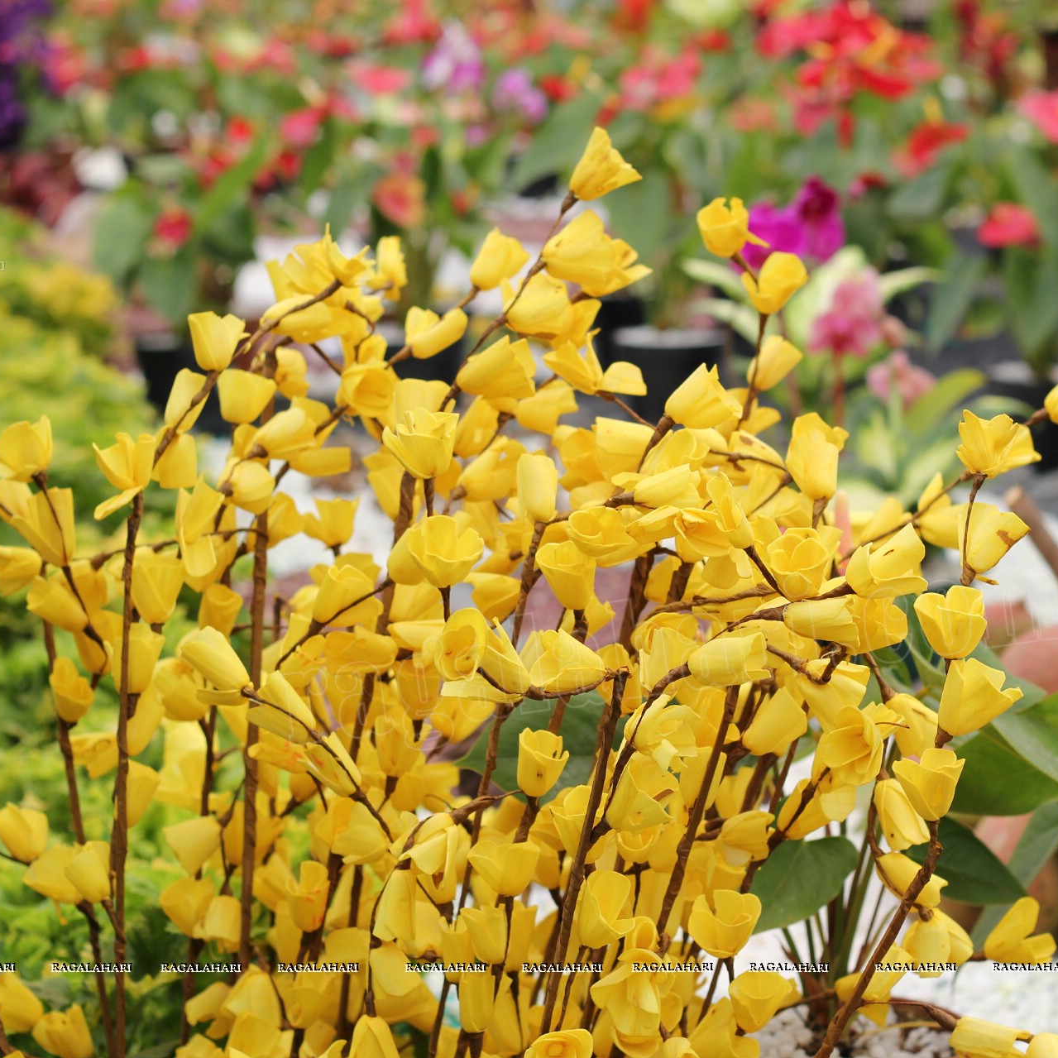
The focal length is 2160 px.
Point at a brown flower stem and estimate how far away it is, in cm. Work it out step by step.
Location: (248, 761)
Edge pixels: (243, 965), (267, 409)
Size in pixels = √((267 - 243)² + (965 - 409)²) = 557 px
Actual size ≈ 25.2 cm
Depth = focal length × actual size / size in pixels = 2160 × 25.2 / 557 = 97.7 cm
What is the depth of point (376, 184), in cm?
274.8
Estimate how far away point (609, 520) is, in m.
0.894
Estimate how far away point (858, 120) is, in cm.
279.6
